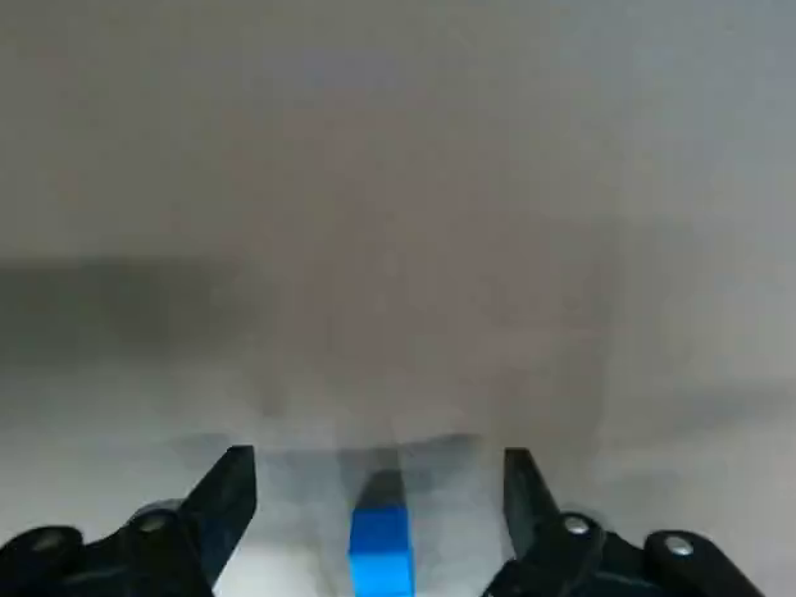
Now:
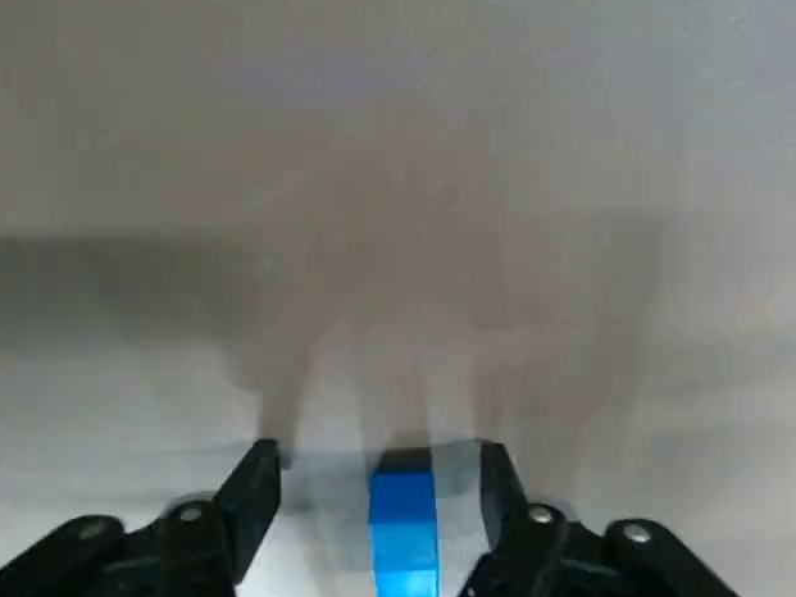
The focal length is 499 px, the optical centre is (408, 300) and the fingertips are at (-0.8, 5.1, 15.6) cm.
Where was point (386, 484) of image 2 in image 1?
[364, 519]
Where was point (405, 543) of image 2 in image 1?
[382, 574]
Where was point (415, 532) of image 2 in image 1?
[391, 563]
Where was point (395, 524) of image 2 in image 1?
[372, 555]
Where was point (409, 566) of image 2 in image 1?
[386, 593]
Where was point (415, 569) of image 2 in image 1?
[392, 594]
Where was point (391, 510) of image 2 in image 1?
[369, 542]
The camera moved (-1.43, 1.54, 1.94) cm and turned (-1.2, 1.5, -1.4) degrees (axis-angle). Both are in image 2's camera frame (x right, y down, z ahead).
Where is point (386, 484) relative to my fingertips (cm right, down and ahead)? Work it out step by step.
Same point in image 1: (364, 519)
Lens distortion: small
Corrected for the turn = (364, 519) rotated by (1.2, -1.5, 1.4) degrees = (346, 506)
Parallax in x = 346 - 386 = -40 px
Pixels from centre = 346 - 408 = -62 px
Depth = (focal length × move right - pixels from centre × move ahead) / parallax = (499 × (-1.43) - (-62) × 1.94) / (-40) = (-713.57 - (-120.28)) / (-40) = -593.29 / (-40) = 14.8 cm
Right of the camera = (x - centre x) × depth / focal length = (386 - 408) × 14.8 / 499 = -0.7 cm
Down from the camera = (y - centre y) × depth / focal length = (484 - 300) × 14.8 / 499 = 5.5 cm
From the fingertips = (right, down, depth) - fingertips = (-0.7, 5.5, 14.8) - (-0.8, 5.1, 15.6) = (0.1, 0.4, -0.8) cm
Is that point where the fingertips would close? yes
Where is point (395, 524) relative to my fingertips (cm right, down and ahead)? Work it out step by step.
Same point in image 1: (372, 555)
Lens distortion: small
Corrected for the turn = (372, 555) rotated by (1.2, -1.5, 1.4) degrees = (353, 541)
Parallax in x = 353 - 395 = -42 px
Pixels from centre = 353 - 408 = -55 px
Depth = (focal length × move right - pixels from centre × move ahead) / parallax = (499 × (-1.43) - (-55) × 1.94) / (-42) = (-713.57 - (-106.7)) / (-42) = -606.87 / (-42) = 14.4 cm
Right of the camera = (x - centre x) × depth / focal length = (395 - 408) × 14.4 / 499 = -0.4 cm
Down from the camera = (y - centre y) × depth / focal length = (524 - 300) × 14.4 / 499 = 6.5 cm
From the fingertips = (right, down, depth) - fingertips = (-0.4, 6.5, 14.4) - (-0.8, 5.1, 15.6) = (0.4, 1.4, -1.2) cm
Is that point where the fingertips would close? maybe
